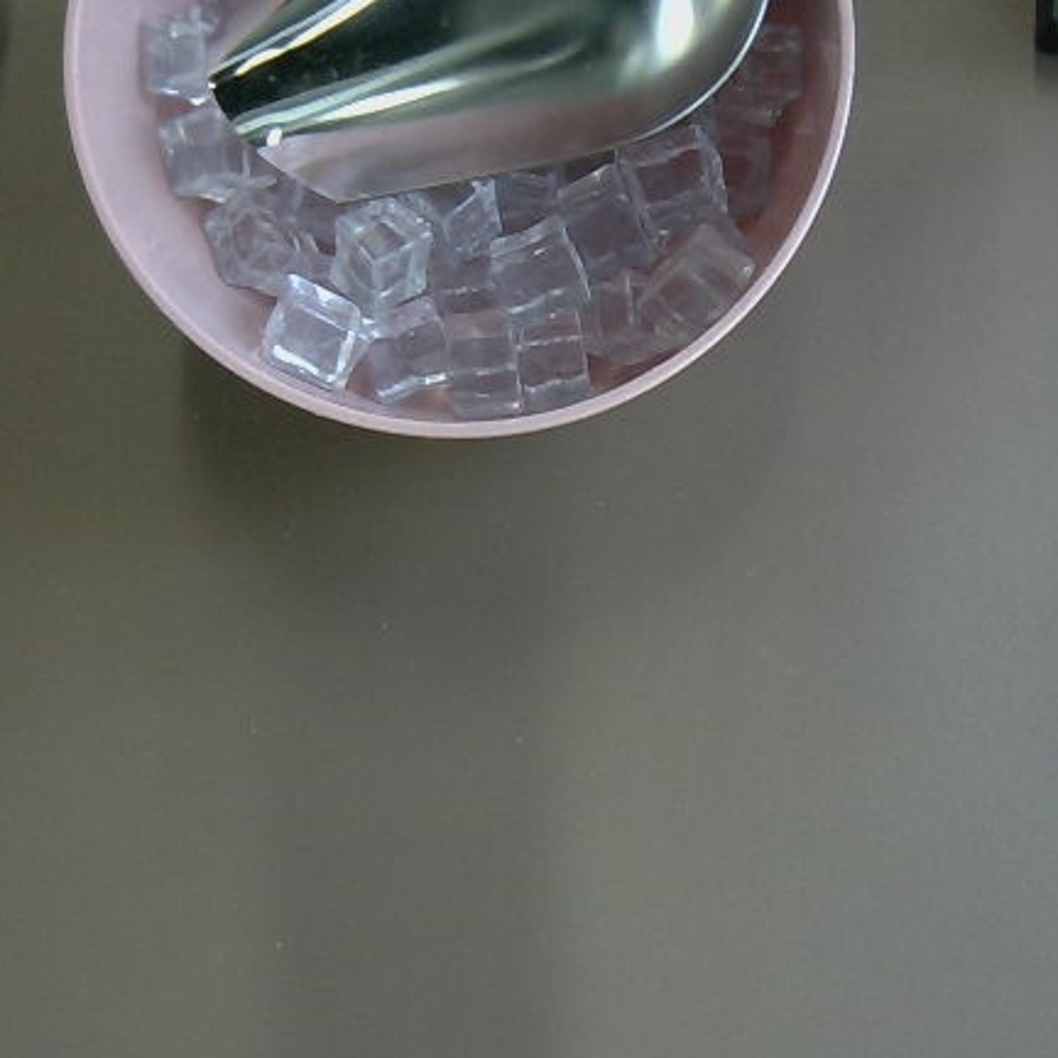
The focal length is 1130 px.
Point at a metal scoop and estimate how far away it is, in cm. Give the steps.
Location: (368, 91)
Edge pixels: (216, 96), (706, 96)
Span in the image = 706 − 216 = 490 px
Actual span ≈ 12.7 cm
Depth = focal length × actual span ÷ span in the image = 1130 × 12.7 ÷ 490 = 29.3 cm
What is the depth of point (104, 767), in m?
0.37
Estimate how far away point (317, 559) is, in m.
0.37
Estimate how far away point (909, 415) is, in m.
0.37
